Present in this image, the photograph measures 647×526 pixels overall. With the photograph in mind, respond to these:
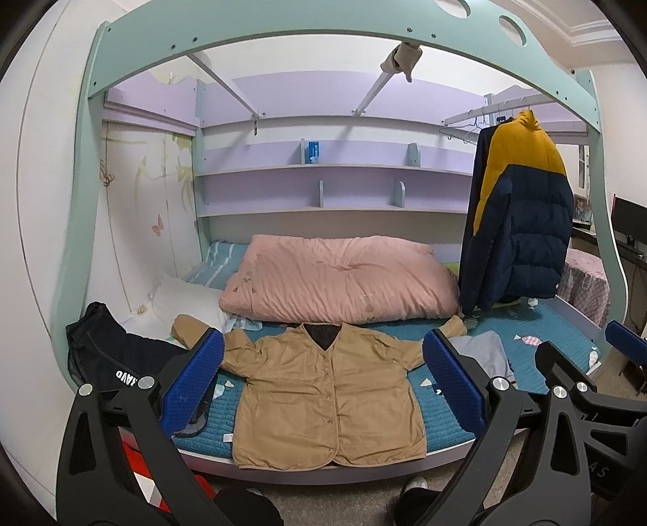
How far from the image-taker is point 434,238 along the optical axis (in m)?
1.463

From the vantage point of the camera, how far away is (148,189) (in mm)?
823

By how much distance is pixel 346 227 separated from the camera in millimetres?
1422

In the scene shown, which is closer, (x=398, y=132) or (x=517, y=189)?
(x=517, y=189)

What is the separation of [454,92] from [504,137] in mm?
920

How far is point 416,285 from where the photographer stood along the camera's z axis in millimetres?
904

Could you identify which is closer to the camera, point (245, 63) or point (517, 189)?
point (517, 189)

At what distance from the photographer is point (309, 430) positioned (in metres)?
0.484

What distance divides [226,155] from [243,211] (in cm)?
35.8

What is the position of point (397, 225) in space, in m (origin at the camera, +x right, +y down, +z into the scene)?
(0.430, -0.216, 1.424)

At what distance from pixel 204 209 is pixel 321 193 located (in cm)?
71.2

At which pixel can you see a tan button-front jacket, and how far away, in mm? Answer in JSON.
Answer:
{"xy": [323, 388], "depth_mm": 618}

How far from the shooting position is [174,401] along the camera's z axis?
0.063 metres

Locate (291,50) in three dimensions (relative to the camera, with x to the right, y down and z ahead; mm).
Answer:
(-198, -1250, 1058)

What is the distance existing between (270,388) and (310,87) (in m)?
1.443

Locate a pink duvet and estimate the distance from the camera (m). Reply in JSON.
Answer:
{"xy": [339, 278], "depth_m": 0.961}

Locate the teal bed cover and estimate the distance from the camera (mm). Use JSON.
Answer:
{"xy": [445, 420], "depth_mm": 502}

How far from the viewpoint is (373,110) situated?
1.228 meters

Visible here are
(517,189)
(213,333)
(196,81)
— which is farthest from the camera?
(196,81)

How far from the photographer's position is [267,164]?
1311 millimetres
